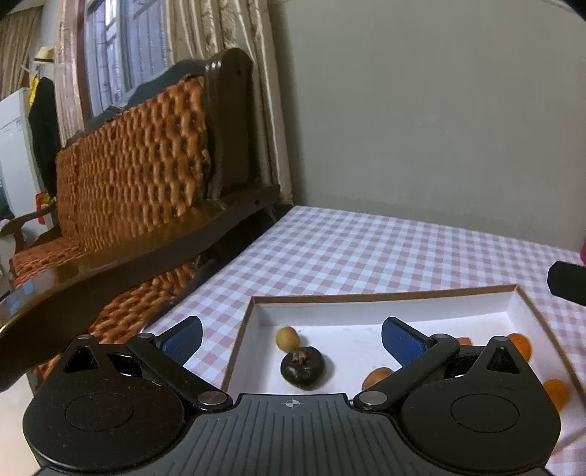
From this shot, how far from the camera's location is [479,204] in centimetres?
46.6

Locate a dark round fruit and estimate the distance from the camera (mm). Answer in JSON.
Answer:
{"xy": [302, 368], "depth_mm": 229}

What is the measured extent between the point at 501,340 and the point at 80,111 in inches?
77.42

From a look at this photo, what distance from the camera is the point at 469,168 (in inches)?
17.63

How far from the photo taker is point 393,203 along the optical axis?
0.576 metres

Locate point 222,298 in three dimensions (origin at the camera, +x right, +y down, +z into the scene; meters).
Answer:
(-0.097, 0.066, 0.374)

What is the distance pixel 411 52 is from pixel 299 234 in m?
0.443

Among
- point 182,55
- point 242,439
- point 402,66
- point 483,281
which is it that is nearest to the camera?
point 242,439

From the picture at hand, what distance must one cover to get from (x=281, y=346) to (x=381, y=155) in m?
0.455

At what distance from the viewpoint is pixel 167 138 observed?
1.845 feet

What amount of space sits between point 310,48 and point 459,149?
39.3cm

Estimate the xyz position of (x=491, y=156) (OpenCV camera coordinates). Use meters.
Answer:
(0.396, -0.188, 0.409)

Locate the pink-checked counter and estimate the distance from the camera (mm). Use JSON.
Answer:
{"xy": [329, 256], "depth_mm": 444}

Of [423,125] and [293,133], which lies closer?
[423,125]

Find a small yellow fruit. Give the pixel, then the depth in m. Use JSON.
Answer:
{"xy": [288, 337], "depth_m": 0.272}

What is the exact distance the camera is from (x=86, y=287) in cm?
26.5

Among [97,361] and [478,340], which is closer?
[97,361]

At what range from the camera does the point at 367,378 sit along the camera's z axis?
216mm

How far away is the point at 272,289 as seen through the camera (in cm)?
38.4

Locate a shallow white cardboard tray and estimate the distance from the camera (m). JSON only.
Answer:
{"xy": [384, 301], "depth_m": 0.279}

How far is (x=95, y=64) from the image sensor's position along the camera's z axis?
111.3 cm
